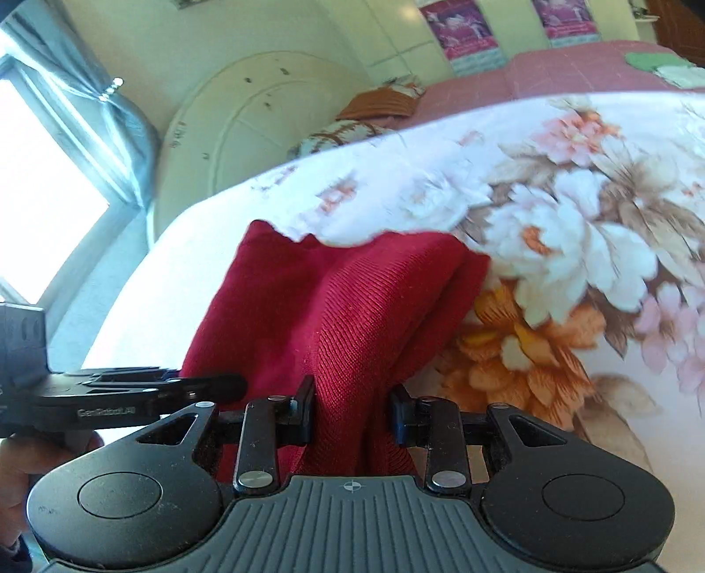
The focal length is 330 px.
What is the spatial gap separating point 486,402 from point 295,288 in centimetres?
15.0

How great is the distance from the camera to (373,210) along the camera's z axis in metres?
0.312

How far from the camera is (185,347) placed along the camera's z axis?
0.353m

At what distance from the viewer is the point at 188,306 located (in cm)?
41.3

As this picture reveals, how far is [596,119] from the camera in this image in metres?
0.212

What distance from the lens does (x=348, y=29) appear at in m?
1.752

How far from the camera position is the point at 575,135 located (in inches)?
8.62

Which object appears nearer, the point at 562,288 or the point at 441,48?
the point at 562,288

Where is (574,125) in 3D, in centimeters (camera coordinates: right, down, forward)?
(21.0, -16.9, 22.6)

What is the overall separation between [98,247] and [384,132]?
1.191 meters

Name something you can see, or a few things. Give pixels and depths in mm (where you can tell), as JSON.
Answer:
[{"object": "pale headboard", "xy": [265, 119], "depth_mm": 1251}, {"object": "window", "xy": [40, 199]}, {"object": "floral bedcover", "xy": [573, 221], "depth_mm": 177}]

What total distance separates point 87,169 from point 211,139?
496 mm

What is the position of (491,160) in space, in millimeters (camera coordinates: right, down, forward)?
(127, -131, 262)

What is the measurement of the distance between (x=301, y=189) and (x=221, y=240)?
15.8cm

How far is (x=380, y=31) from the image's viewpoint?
1.716 metres

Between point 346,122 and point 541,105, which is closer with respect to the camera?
point 541,105

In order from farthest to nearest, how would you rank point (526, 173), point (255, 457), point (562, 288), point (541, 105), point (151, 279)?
point (151, 279) → point (541, 105) → point (526, 173) → point (562, 288) → point (255, 457)

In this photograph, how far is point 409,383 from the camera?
0.561ft
